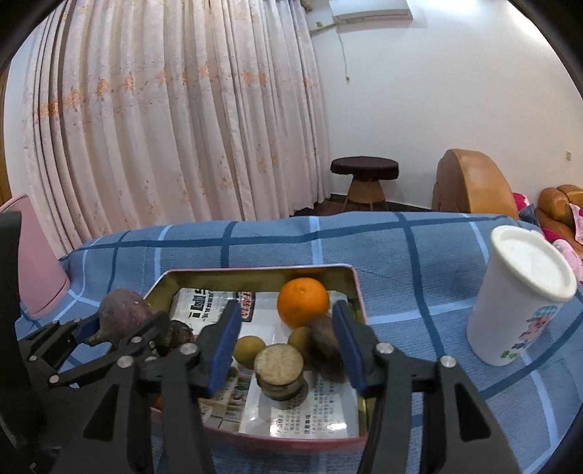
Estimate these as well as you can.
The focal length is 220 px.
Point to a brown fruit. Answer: (324, 346)
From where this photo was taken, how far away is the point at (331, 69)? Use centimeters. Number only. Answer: 174.4
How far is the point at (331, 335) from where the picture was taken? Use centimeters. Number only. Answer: 14.4
